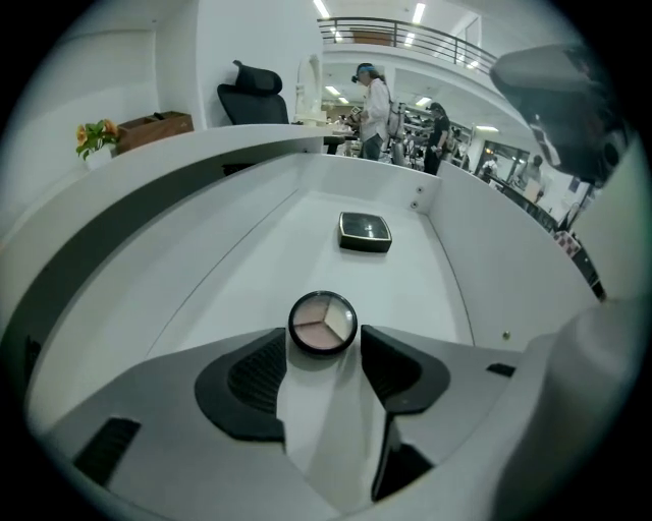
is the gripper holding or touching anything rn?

The round eyeshadow compact is between the open jaws, but I can't tell for sure if they're touching it.

What is the depth value of the surface at x=307, y=142 in m? Reply in plain English.

Maybe 0.269 metres.

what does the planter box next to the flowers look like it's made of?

It looks like it's made of brown wood.

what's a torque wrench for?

It's for tightening bolts or nuts to a specific torque.

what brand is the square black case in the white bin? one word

Unknown

Between the surface at x=214, y=303 and the round eyeshadow compact seen at x=323, y=325, which is nearer the lens? Reply in plain English.

It's the round eyeshadow compact seen at x=323, y=325.

Looking at this photo, is the surface at x=328, y=165 farther from the camera than the black square compact seen at x=366, y=231?

yep

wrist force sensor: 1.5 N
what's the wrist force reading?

The wrist force sensor reads 1.5 N.

